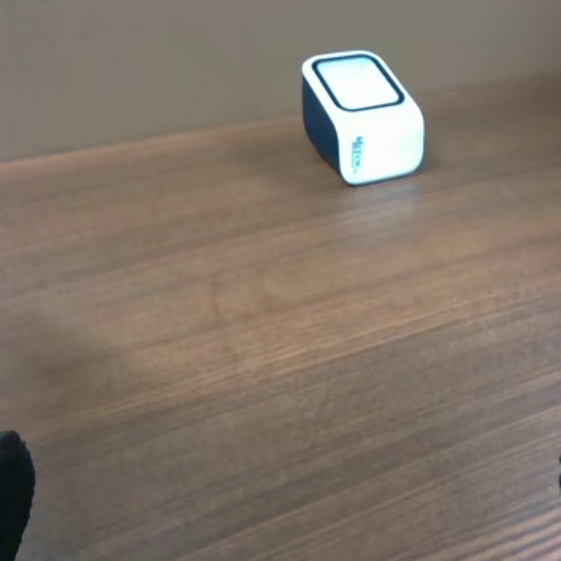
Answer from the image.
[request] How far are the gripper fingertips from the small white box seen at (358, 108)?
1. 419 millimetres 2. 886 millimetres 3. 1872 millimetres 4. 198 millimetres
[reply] 1.
